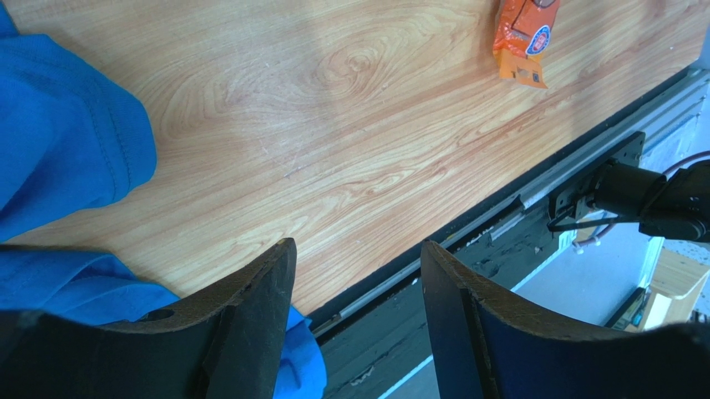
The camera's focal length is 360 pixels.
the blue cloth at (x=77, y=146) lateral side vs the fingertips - Left.
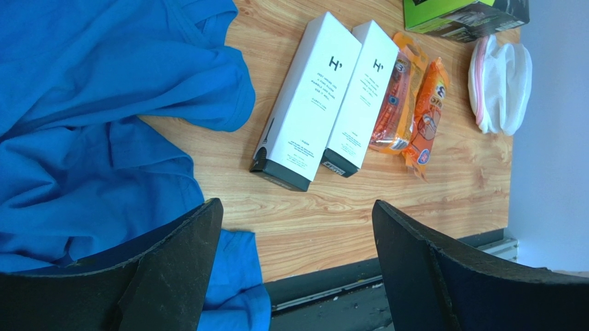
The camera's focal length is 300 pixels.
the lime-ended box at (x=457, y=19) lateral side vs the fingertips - Right.
